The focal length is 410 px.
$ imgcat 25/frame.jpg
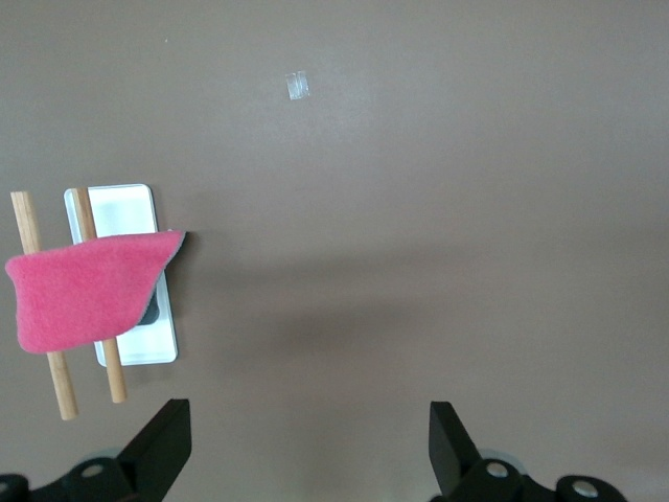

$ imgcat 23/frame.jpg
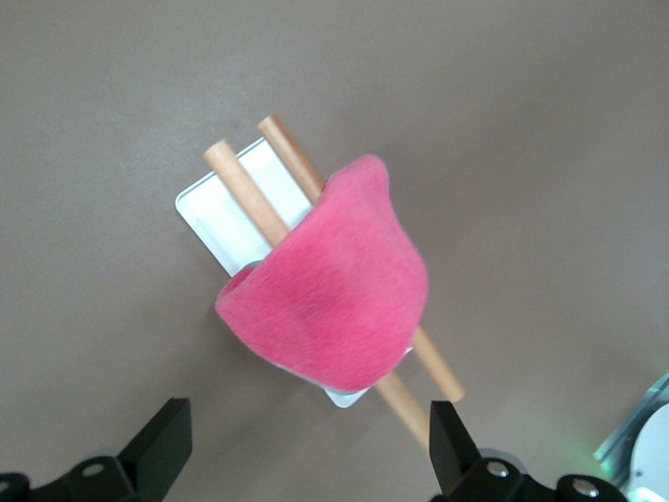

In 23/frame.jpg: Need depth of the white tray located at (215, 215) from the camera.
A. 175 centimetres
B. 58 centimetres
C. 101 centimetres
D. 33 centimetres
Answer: D
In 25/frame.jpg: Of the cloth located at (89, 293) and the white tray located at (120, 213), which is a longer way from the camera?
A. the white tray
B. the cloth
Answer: A
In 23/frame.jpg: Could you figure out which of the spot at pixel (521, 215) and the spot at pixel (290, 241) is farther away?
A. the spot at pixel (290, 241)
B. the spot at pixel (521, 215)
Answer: B
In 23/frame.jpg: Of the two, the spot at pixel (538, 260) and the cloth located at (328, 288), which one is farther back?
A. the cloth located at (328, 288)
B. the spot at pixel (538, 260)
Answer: B
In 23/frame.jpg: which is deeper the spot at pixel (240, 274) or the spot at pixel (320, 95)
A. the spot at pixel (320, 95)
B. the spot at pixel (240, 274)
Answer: A
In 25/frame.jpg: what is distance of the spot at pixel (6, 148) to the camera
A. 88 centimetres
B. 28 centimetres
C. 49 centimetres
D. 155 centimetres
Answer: C
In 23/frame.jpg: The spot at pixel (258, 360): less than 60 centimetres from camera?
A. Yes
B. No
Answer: A
